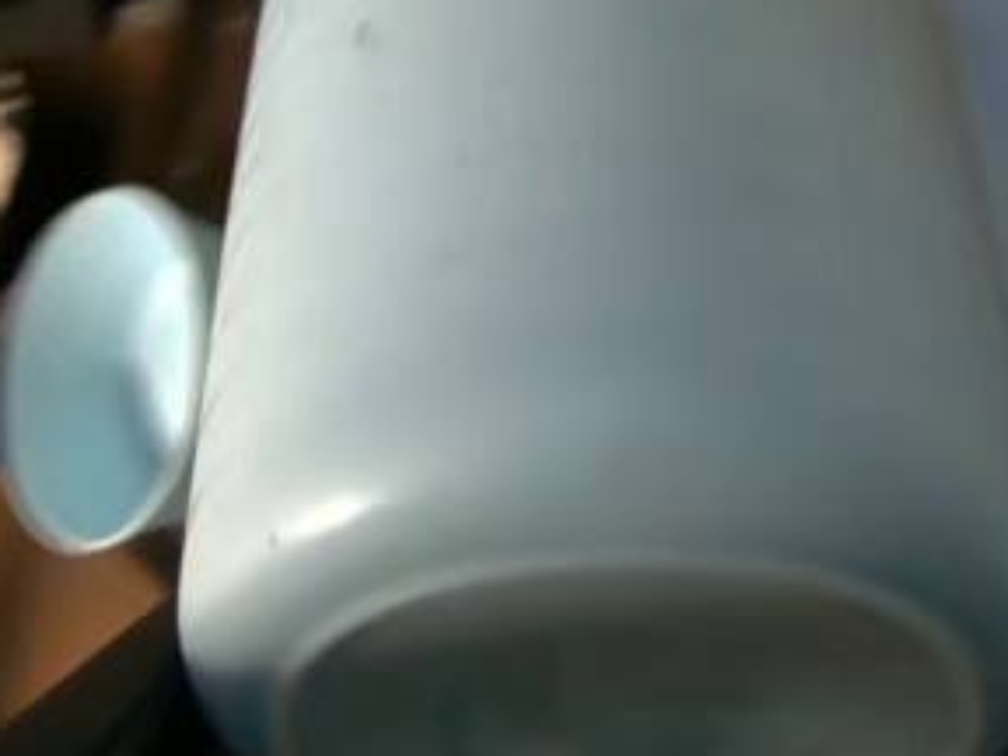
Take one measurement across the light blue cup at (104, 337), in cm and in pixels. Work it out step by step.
Actual span ≈ 12.1 cm
Edges: (75, 549), (125, 185)
Apparent span = √((125 − 75)² + (549 − 185)²) = 367 px
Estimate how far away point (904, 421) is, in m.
0.069
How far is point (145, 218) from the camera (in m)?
0.385
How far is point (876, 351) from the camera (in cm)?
7.1
